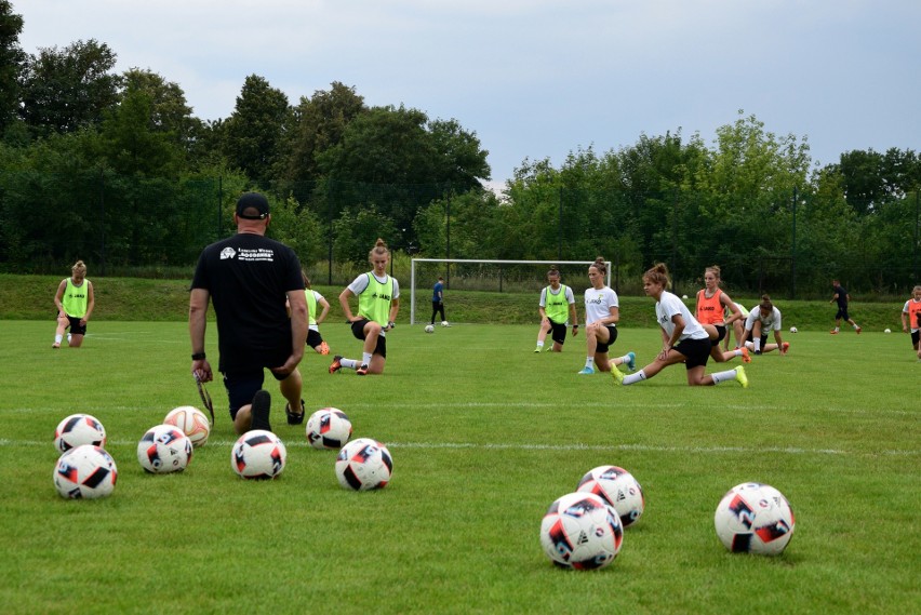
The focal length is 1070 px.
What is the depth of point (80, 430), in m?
7.787
